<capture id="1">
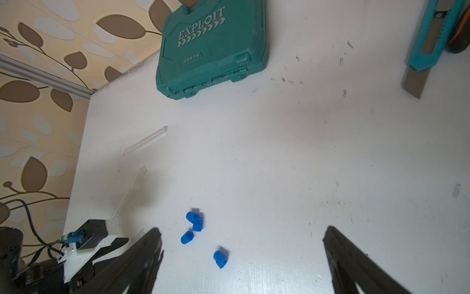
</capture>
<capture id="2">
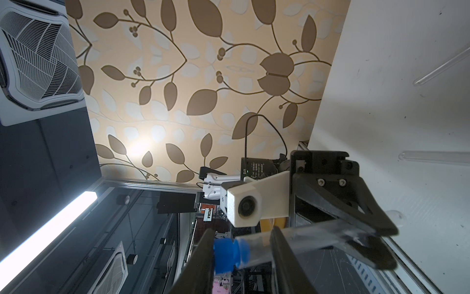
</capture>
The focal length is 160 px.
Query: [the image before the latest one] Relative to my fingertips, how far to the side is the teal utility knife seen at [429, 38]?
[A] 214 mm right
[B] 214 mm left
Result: [A]
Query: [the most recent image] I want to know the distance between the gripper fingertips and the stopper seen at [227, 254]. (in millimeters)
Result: 12 mm
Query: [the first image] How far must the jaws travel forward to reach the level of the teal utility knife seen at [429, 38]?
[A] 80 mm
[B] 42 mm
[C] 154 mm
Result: [C]
